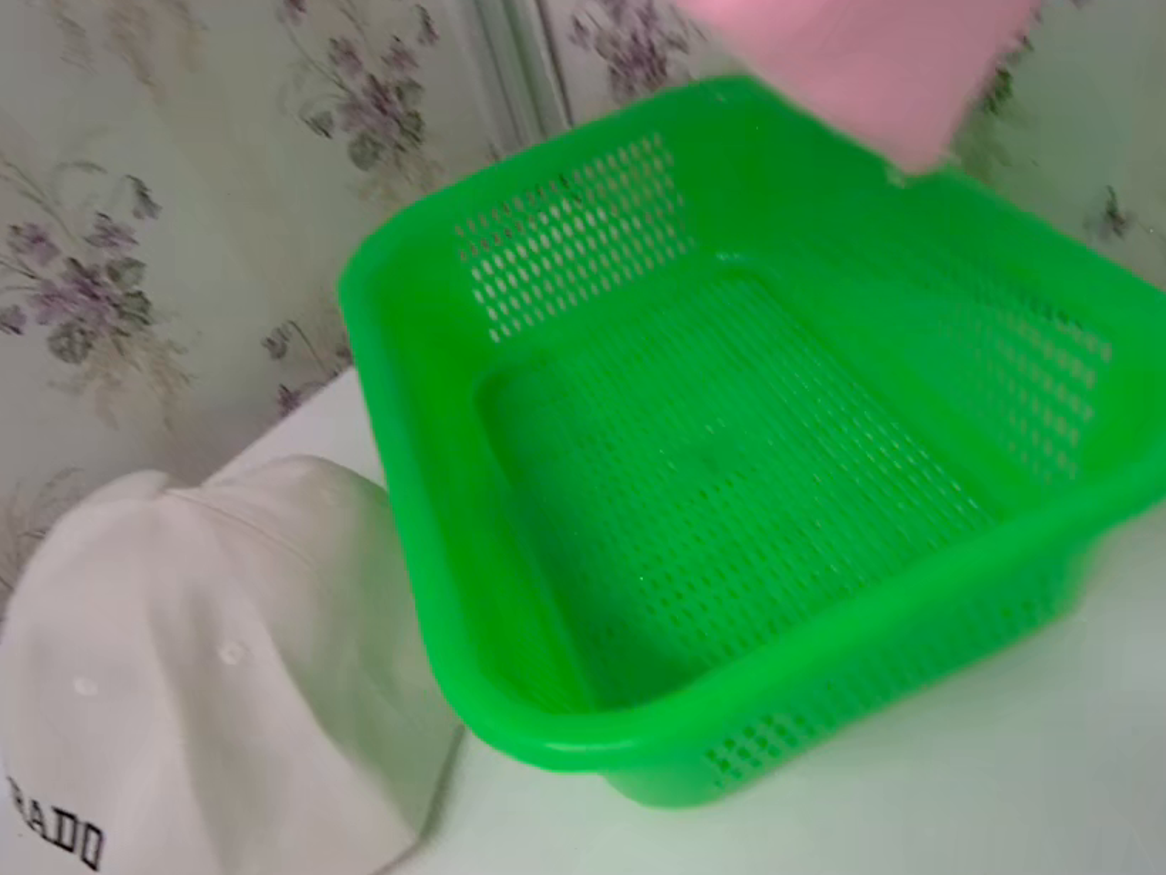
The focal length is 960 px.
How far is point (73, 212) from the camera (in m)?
0.54
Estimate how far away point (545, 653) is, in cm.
37.5
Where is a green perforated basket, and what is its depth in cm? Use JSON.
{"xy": [771, 404], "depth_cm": 47.0}
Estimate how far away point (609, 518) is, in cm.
44.7
